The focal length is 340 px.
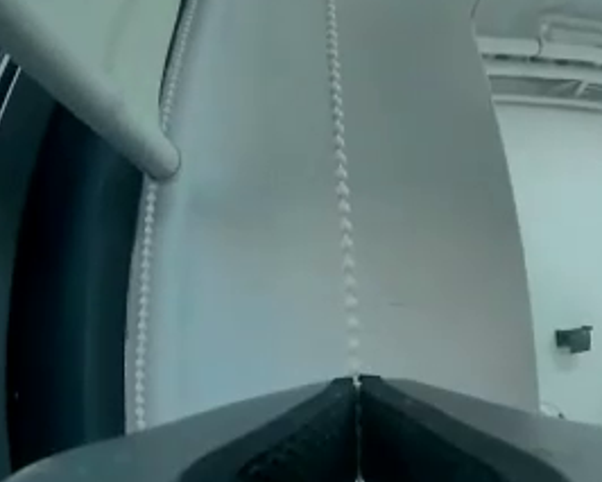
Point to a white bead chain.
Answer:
(336, 82)

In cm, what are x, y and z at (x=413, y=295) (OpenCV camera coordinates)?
(5.7, 2.8, 16.7)

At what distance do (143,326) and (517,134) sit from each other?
218.3 cm

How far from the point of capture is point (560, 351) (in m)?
1.465

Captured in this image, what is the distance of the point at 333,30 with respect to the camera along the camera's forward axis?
0.209 m

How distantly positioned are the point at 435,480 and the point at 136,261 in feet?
0.596

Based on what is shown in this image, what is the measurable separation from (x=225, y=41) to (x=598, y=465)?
0.278m

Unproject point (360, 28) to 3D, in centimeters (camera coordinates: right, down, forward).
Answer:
(3.8, -14.7, 20.6)

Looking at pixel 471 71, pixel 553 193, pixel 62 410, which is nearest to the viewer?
pixel 62 410

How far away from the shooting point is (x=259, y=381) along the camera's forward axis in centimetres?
17.0

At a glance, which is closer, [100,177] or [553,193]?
[100,177]

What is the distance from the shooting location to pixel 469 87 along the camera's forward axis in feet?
0.610

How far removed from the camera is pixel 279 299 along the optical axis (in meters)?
0.178

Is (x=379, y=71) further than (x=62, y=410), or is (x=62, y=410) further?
(x=379, y=71)

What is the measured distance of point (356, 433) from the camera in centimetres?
10.2

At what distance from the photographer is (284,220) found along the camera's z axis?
187 mm

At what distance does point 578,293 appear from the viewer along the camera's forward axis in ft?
4.936

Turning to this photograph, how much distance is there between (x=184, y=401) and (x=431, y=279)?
0.146 m
